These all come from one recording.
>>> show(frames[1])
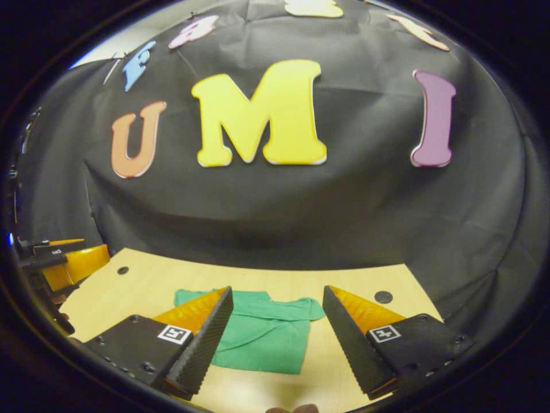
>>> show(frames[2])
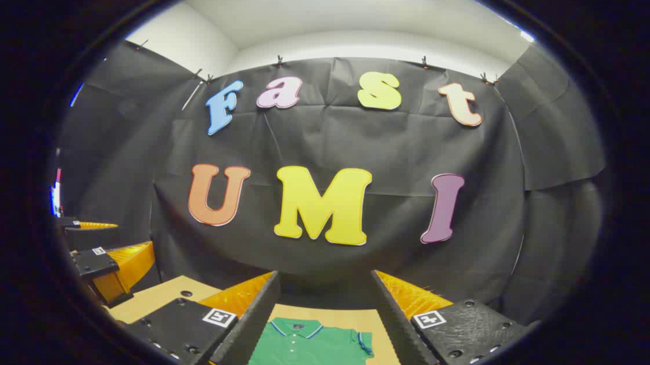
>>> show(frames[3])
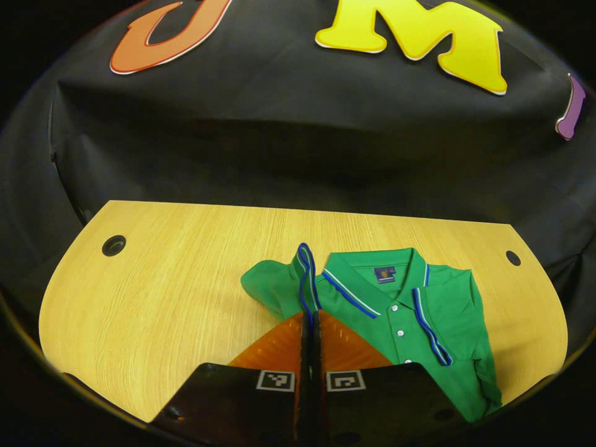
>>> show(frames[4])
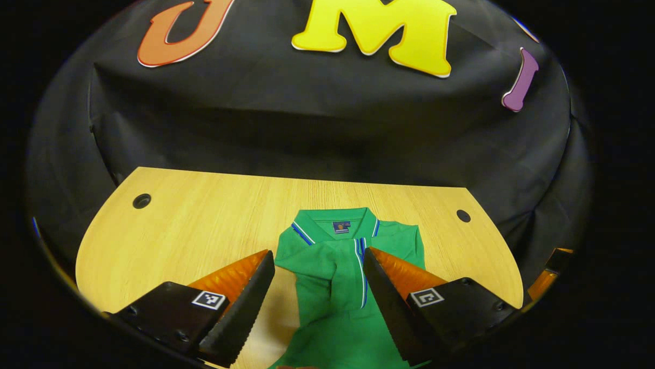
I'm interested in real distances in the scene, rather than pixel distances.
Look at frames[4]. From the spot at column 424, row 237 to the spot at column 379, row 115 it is 27.7 cm.
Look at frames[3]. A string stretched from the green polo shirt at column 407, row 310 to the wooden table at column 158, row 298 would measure 33.3 cm.
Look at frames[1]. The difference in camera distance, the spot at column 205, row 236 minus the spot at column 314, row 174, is 15.2 cm.
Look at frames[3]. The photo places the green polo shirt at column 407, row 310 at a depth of 20.1 cm.
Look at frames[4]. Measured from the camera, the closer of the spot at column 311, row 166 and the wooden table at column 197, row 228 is the wooden table at column 197, row 228.
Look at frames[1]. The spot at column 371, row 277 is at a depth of 43.8 cm.
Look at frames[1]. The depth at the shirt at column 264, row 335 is 28.1 cm.
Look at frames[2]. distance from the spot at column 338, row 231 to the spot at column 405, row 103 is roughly 73.9 cm
